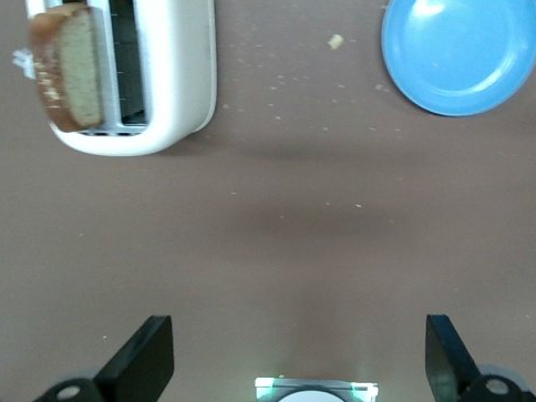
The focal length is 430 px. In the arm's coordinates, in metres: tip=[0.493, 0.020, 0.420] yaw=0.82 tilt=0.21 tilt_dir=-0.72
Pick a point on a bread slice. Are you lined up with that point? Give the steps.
Bread slice: pixel (62, 32)
Where the gripper would land: (317, 116)
Offset right in the image ≈ -0.196 m
Offset up in the image ≈ 0.113 m
Image right, in the arm's axes = (cos(yaw), sin(yaw)) = (cos(0.82), sin(0.82)) = (0.682, 0.731)
Image up, in the arm's axes = (-sin(yaw), cos(yaw)) = (-0.731, 0.682)
Move = offset right * image right + offset up * image up = -0.196 * (0.682, 0.731) + 0.113 * (-0.731, 0.682) = (-0.216, -0.066) m
Goal = tip + move = (0.493, 0.020) + (-0.216, -0.066) = (0.277, -0.046) m
Distance to move = sqrt((-0.216)^2 + (-0.066)^2) = 0.226 m
Lined up (within 0.02 m)? 0.226 >= 0.02, so no
